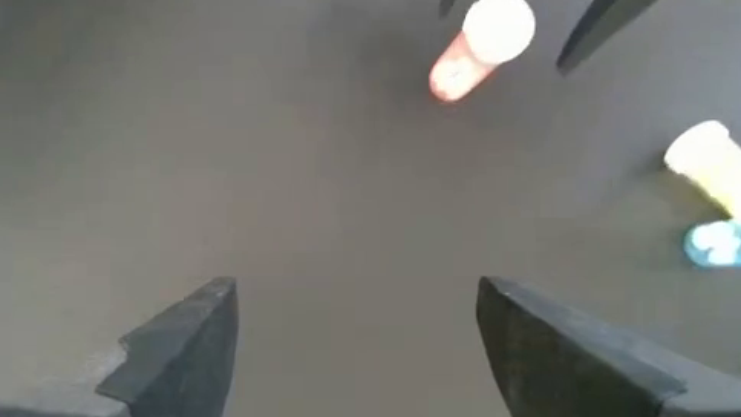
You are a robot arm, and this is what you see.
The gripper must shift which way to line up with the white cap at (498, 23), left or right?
Pretty sure it's right.

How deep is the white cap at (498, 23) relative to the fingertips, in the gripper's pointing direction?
118 mm in the pointing direction.

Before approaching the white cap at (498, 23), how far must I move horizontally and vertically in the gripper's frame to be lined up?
It's 66 mm to the right and 59 mm up.

